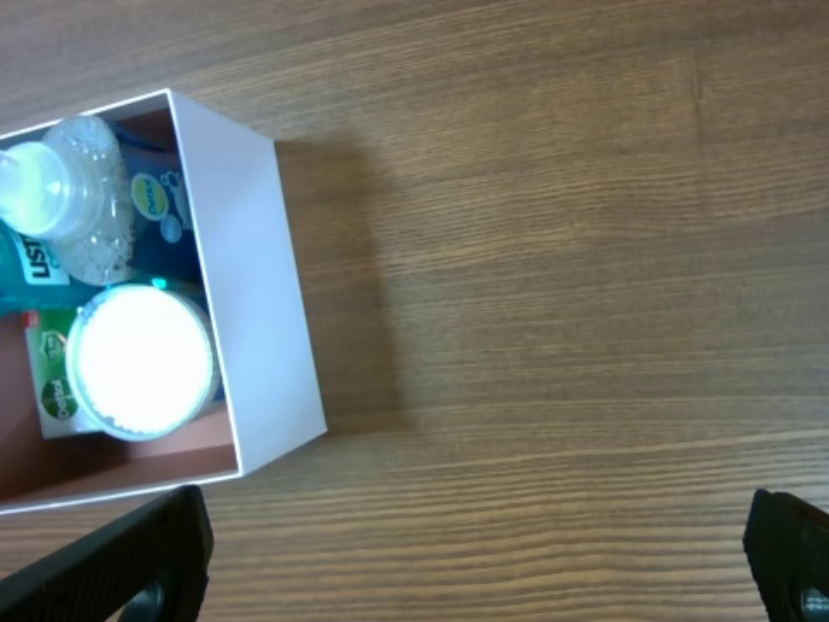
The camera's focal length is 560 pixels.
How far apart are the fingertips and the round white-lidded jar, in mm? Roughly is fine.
262
